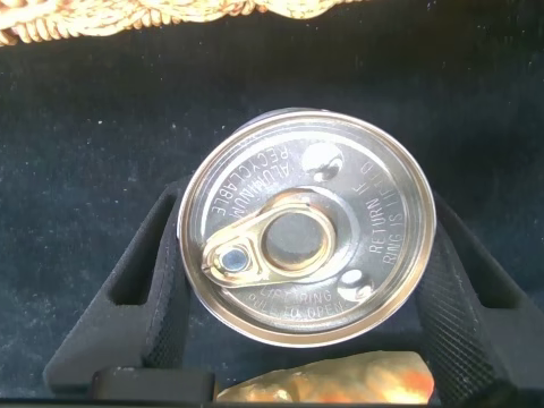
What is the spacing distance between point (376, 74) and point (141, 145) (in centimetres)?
7.5

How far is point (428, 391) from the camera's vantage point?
0.136m

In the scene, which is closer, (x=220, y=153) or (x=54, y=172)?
(x=220, y=153)

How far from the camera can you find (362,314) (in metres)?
0.107

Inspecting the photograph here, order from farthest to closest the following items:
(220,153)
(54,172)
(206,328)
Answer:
(206,328) > (54,172) > (220,153)

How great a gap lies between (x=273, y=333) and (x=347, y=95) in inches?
2.92

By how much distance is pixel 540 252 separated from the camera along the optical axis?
0.431 ft

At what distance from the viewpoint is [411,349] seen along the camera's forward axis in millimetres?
146

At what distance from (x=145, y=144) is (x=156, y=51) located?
2.8 cm

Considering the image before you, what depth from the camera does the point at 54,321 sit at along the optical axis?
0.137 meters

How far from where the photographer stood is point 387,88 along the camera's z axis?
111 millimetres

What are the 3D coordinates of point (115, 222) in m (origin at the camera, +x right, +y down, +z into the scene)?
(-0.053, 0.006, 0.124)

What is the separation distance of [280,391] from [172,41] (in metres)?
0.128

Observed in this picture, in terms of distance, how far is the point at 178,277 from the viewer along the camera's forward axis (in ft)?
0.325

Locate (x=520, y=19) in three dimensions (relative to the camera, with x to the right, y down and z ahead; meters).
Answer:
(0.071, -0.053, 0.105)

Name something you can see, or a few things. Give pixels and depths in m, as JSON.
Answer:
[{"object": "can", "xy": [306, 222], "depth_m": 0.100}]

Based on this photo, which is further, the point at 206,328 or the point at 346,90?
the point at 206,328

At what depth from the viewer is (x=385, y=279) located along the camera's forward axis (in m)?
0.105
